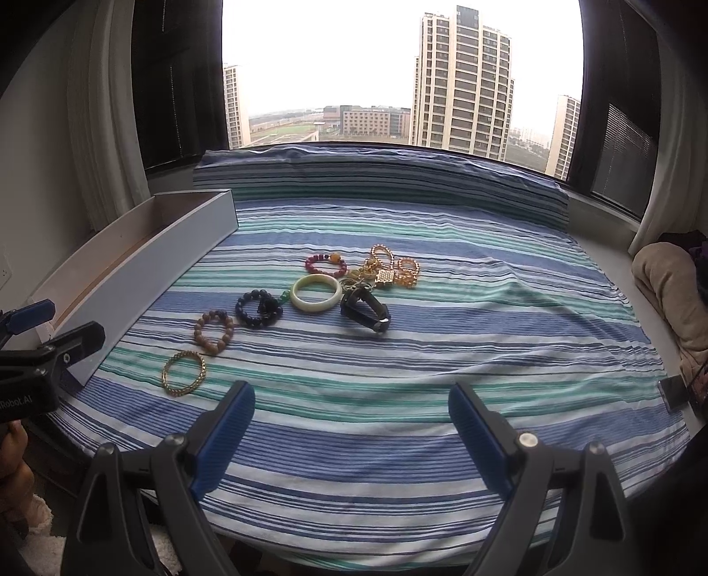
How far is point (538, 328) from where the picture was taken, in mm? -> 359
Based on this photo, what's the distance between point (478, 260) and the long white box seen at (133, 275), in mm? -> 636
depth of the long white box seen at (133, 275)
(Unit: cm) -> 34.4
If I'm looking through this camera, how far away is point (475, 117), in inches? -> 26.1
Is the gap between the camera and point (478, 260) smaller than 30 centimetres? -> No.
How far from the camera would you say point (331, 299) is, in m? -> 0.393
